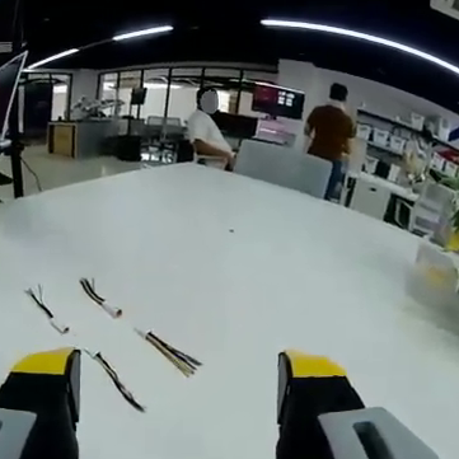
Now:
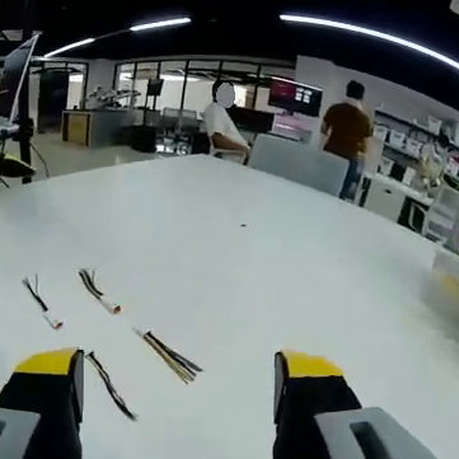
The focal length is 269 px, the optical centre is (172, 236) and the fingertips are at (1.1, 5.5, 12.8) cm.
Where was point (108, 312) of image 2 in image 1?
[110, 316]
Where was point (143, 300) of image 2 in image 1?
[140, 305]
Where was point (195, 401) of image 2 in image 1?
[196, 393]
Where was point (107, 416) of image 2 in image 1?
[114, 410]
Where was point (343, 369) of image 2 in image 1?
[345, 368]
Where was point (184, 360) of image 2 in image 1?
[185, 356]
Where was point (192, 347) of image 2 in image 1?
[191, 344]
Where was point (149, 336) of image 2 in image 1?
[150, 336]
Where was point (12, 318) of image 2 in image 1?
[15, 326]
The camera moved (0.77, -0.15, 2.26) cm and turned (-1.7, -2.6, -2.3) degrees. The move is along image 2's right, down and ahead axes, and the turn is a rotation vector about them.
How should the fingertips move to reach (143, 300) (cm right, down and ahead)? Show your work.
Match in image 1: (140, 305)
Lens distortion: small
With the camera's turn undone = (140, 305) rotated by (1.7, 2.6, 2.3) degrees = (150, 295)
Disparity in x = 150 − 143 = 7 px, too small to triangulate
Depth ≈ 30.8 cm
Right of the camera ≈ -3.5 cm
Down from the camera ≈ 7.5 cm
From the fingertips = (right, down, depth) − fingertips = (-3.5, 7.5, 30.8) − (1.1, 5.5, 12.8) = (-4.6, 2.0, 18.0) cm
Would closing now pinch that exact spot? no
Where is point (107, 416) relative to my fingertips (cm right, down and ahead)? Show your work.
Match in image 1: (114, 410)
Lens distortion: too large to triangulate
Depth ≈ 17.5 cm
Right of the camera ≈ -5.2 cm
Down from the camera ≈ 14.4 cm
From the fingertips = (right, down, depth) − fingertips = (-5.2, 14.4, 17.5) − (1.1, 5.5, 12.8) = (-6.3, 8.9, 4.7) cm
Would closing now pinch that exact spot? no
